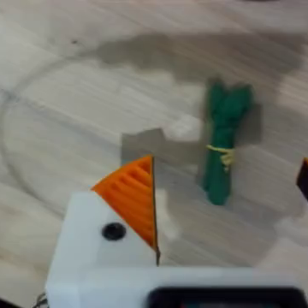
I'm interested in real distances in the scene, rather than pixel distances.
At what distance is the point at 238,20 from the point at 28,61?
183 millimetres

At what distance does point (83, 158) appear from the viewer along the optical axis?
0.963 ft

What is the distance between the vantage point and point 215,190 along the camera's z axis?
26.3 cm

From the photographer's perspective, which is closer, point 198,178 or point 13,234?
point 198,178

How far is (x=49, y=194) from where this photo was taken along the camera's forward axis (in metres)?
0.306

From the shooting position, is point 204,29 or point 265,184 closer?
point 204,29

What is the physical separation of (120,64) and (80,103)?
5.1 centimetres

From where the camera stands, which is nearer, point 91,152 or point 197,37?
point 197,37

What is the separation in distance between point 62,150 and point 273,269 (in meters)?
0.232

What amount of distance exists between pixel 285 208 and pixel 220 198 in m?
0.071

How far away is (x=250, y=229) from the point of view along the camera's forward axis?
0.965ft

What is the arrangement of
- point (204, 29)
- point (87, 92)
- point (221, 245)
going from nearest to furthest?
point (204, 29) → point (87, 92) → point (221, 245)

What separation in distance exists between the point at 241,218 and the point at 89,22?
0.725ft

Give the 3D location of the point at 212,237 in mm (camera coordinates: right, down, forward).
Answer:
(57, 80, 300)

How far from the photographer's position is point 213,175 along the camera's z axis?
265 mm

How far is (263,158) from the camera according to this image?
277mm

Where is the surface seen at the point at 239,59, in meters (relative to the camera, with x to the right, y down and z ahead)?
(0.072, -0.079, 0.261)

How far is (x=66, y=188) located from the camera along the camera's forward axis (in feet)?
0.992

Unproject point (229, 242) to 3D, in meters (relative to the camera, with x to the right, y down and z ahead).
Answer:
(0.073, 0.085, 0.299)

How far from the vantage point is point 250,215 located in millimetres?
291

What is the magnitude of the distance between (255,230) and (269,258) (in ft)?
0.106

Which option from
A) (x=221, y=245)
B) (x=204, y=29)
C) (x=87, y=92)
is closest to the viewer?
(x=204, y=29)

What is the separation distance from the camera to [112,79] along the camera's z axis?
27.4 centimetres
